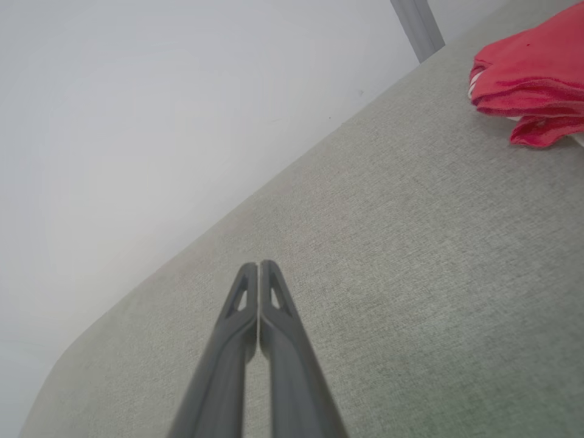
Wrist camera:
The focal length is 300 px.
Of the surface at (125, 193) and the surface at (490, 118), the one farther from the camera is the surface at (125, 193).
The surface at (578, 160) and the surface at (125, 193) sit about 638 millimetres from each other.
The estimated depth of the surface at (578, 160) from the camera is 178 millimetres.
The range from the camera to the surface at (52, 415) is 410 millimetres.
